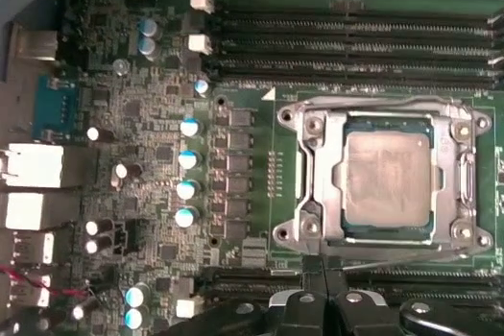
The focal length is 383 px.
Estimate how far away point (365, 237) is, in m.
0.18
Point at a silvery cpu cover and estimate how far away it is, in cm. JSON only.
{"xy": [321, 170], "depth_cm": 17.6}
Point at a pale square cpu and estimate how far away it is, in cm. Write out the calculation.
Location: (388, 176)
Opposite edges: (385, 130), (385, 227)
Apparent size = 227 - 130 = 97 px
True size ~ 4.4 cm
Distance = focal length * true size / apparent size = 383 * 4.4 / 97 = 17.4 cm
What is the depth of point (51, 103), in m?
0.17
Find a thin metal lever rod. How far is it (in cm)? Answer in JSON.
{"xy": [394, 261], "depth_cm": 17.6}
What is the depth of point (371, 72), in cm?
18.4
